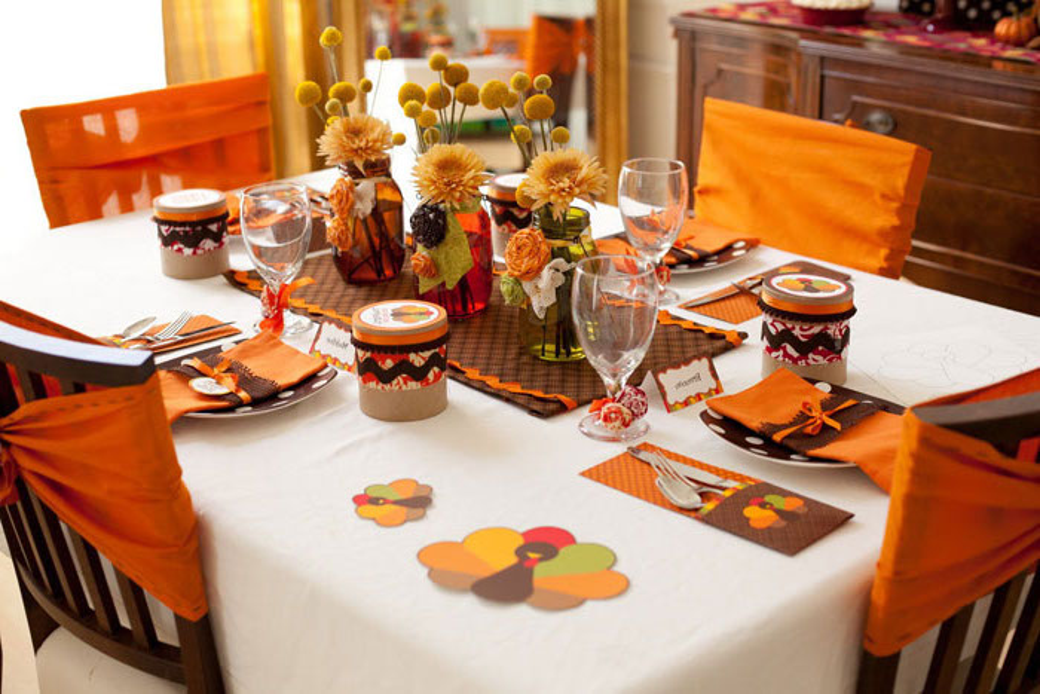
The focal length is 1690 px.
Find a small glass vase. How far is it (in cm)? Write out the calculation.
Pixel: (557, 314)
Endpoints: (547, 360), (572, 207)
Apparent size = √((572 − 547)² + (360 − 207)²) = 155 px
True size ≈ 17.7 cm
Depth = focal length × true size / apparent size = 1690 × 17.7 / 155 = 193.0 cm
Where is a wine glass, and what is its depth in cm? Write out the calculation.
Pixel: (614, 326)
Endpoints: (612, 440), (614, 256)
Apparent size = √((614 − 612)² + (440 − 256)²) = 184 px
True size ≈ 18.7 cm
Depth = focal length × true size / apparent size = 1690 × 18.7 / 184 = 171.8 cm
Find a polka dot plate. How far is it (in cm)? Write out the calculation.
Pixel: (776, 449)
Endpoints: (712, 433), (902, 412)
Apparent size = √((902 − 712)² + (433 − 412)²) = 191 px
True size ≈ 19.5 cm
Depth = focal length × true size / apparent size = 1690 × 19.5 / 191 = 172.5 cm
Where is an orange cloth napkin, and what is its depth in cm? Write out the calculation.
Pixel: (829, 442)
Endpoints: (715, 397), (895, 451)
Apparent size = √((895 − 715)² + (451 − 397)²) = 188 px
True size ≈ 19.3 cm
Depth = focal length × true size / apparent size = 1690 × 19.3 / 188 = 173.5 cm
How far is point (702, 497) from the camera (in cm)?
163.3
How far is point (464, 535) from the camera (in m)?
1.581
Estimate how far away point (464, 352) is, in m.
1.966
